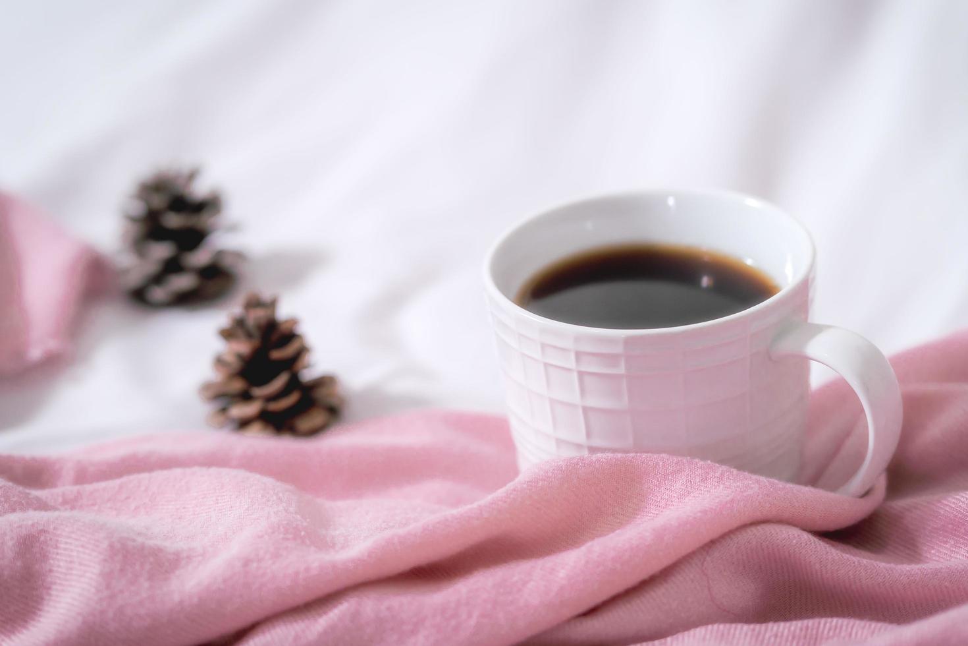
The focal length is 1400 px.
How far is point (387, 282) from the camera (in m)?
0.599
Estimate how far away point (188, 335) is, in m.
0.579
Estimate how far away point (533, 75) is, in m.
0.633
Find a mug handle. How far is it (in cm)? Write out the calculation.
Location: (859, 379)
Edges: (818, 324), (889, 460)
Span in pixels = √((889 - 818)² + (460 - 324)²) = 153 px
True span ≈ 3.9 cm
Distance from the camera = focal length · true span / span in pixels = 1400 · 3.9 / 153 = 35.7 cm
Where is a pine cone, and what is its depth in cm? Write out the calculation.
Location: (268, 377)
Edges: (230, 317), (304, 434)
Span in pixels = √((304 - 230)² + (434 - 317)²) = 138 px
True span ≈ 4.9 cm
Distance from the camera = focal length · true span / span in pixels = 1400 · 4.9 / 138 = 49.7 cm
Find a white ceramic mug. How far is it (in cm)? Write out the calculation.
Location: (690, 362)
Edges: (490, 304), (899, 391)
Span in pixels = √((899 - 490)² + (391 - 304)²) = 418 px
True span ≈ 11.1 cm
Distance from the camera = focal length · true span / span in pixels = 1400 · 11.1 / 418 = 37.2 cm
